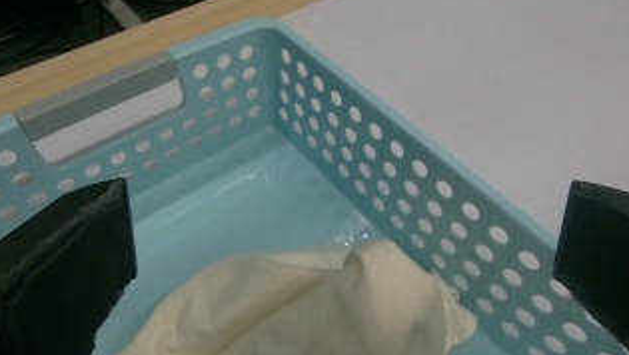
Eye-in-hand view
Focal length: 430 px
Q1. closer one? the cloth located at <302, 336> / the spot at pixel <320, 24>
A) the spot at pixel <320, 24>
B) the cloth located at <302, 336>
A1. B

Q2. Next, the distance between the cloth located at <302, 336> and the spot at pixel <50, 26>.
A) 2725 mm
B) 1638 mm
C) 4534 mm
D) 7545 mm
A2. B

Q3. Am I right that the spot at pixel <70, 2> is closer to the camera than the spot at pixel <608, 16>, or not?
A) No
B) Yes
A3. A

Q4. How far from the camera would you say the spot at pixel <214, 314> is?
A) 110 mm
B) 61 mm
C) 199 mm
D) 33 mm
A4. C

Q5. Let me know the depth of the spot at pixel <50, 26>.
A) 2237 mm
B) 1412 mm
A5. B

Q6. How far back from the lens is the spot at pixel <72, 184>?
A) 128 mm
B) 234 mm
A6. B

